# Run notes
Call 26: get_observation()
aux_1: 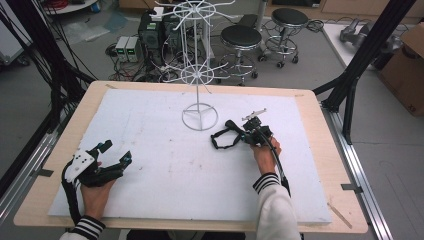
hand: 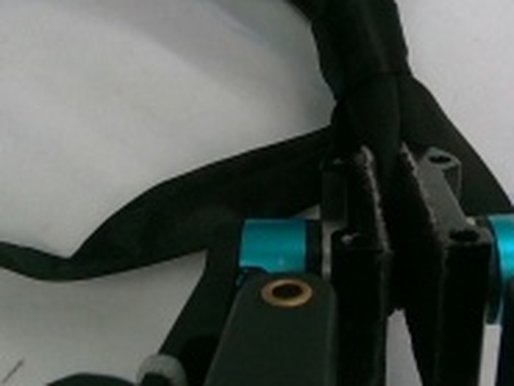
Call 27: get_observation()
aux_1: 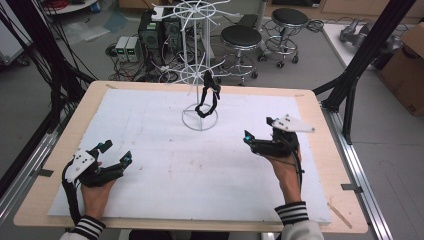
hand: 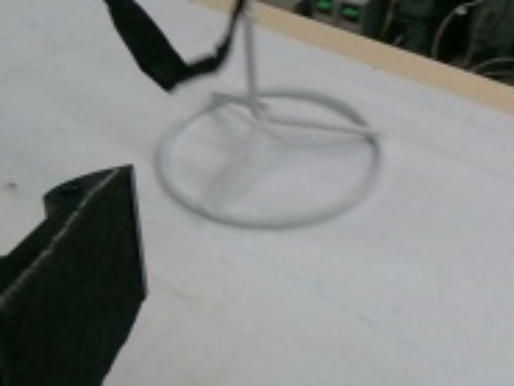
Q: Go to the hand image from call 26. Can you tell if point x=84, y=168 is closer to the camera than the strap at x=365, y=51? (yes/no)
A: no
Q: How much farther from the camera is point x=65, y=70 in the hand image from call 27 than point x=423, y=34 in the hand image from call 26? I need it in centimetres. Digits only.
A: 34.0
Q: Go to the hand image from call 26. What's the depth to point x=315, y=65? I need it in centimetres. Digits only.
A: 12.5
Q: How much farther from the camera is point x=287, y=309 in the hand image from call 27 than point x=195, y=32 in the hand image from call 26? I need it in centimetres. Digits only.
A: 15.4
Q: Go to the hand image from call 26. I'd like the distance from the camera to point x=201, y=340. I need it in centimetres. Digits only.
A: 7.3
